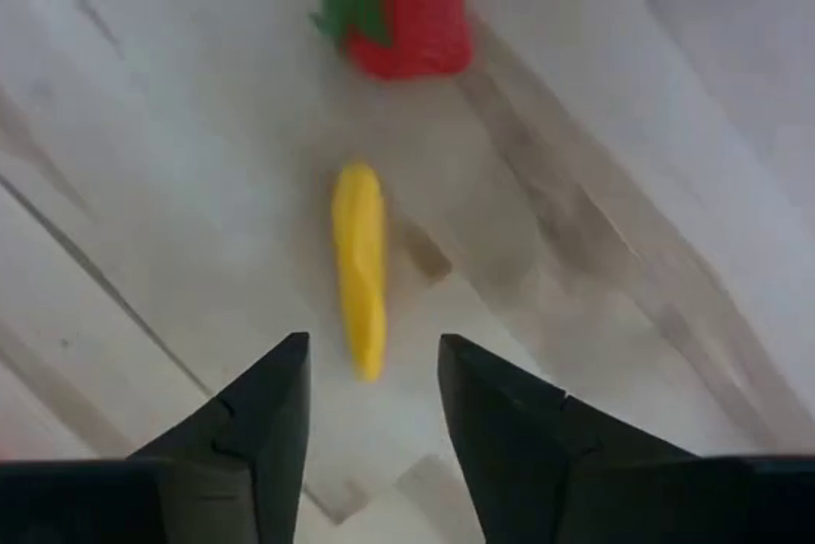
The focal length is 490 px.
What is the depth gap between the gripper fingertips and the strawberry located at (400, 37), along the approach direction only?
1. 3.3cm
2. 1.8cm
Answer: 1. 3.3cm
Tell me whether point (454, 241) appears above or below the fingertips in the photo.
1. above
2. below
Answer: 1. above
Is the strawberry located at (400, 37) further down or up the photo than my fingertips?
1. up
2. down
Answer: 1. up
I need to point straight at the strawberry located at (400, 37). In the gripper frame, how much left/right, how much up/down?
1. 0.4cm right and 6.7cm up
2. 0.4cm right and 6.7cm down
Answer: 1. 0.4cm right and 6.7cm up
